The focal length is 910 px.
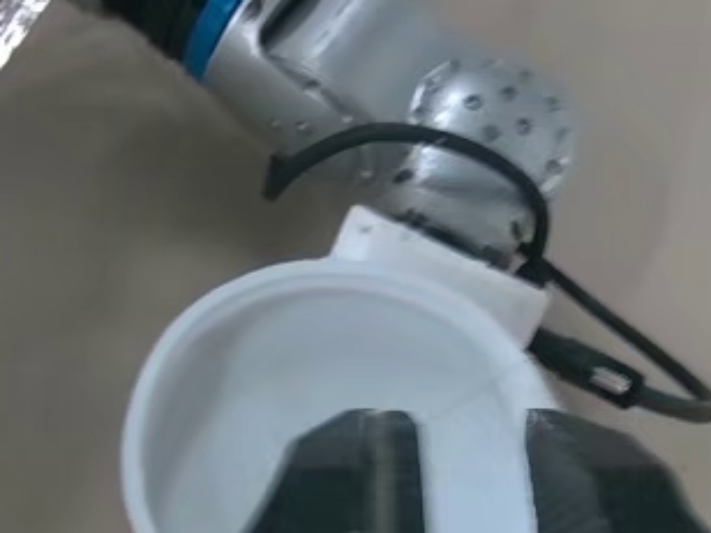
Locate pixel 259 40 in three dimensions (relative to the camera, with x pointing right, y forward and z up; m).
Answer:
(-0.028, 0.280, 0.067)

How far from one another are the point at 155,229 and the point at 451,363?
190 mm

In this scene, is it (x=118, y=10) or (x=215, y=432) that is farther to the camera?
(x=118, y=10)

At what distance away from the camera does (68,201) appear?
0.317 metres

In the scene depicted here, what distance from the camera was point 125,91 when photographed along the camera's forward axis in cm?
34.7

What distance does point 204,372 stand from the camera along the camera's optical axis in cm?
15.0

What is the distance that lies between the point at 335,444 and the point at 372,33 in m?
0.223

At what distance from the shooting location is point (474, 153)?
0.261 meters

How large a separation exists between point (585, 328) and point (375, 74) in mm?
120

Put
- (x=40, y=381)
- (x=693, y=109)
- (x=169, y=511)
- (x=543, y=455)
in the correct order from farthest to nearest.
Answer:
1. (x=693, y=109)
2. (x=40, y=381)
3. (x=169, y=511)
4. (x=543, y=455)

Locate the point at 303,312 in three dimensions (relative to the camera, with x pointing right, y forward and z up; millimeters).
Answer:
(-9, 154, -8)

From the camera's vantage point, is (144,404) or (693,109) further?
(693,109)

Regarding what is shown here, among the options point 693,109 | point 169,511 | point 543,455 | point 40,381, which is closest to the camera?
point 543,455

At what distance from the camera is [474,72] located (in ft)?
0.932

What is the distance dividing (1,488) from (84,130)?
0.135 meters

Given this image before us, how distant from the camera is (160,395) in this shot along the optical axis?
145 mm

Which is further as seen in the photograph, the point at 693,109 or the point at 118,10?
the point at 693,109

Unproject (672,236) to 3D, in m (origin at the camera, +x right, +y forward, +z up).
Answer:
(0.125, 0.356, 0.011)

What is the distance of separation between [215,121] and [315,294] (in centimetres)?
20.6

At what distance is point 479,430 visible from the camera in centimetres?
14.4

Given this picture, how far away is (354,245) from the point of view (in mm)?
198

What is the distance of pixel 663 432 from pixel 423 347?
0.191m

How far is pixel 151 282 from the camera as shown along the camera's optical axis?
1.003 feet
